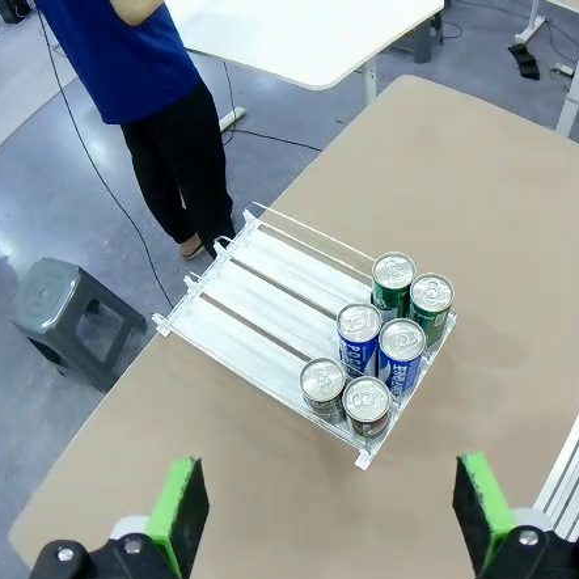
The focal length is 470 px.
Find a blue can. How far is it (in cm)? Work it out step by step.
Location: (401, 337)
Edges: (379, 357), (421, 357)
Apparent span = 421 − 379 = 42 px
Actual span ≈ 4.6 cm
Distance = focal length × actual span ÷ apparent span = 470 × 4.6 ÷ 42 = 51.5 cm
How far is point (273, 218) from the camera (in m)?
0.785
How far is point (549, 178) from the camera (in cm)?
78.3
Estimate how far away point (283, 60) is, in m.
1.014
